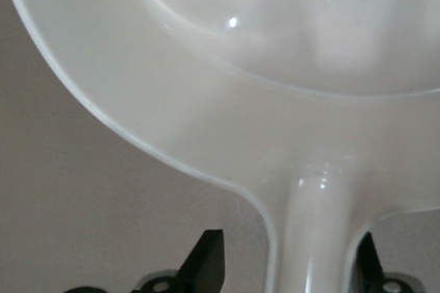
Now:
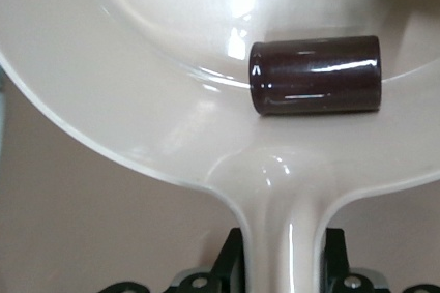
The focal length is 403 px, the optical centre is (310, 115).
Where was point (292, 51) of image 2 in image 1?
out of view
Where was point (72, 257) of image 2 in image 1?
out of view
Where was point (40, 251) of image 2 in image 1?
out of view
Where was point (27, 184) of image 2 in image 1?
out of view
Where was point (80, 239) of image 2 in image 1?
out of view
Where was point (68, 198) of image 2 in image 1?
out of view
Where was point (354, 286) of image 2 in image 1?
on the gripper
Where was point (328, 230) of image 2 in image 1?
on the gripper
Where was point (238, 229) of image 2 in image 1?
on the gripper
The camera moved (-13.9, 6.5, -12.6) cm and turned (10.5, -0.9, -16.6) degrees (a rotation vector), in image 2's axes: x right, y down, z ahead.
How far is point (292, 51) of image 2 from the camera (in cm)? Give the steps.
In image 1: out of view, so can't triangulate
Depth ~ 16.0 cm
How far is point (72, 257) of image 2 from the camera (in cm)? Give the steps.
In image 1: out of view, so can't triangulate
Depth ~ 42.3 cm
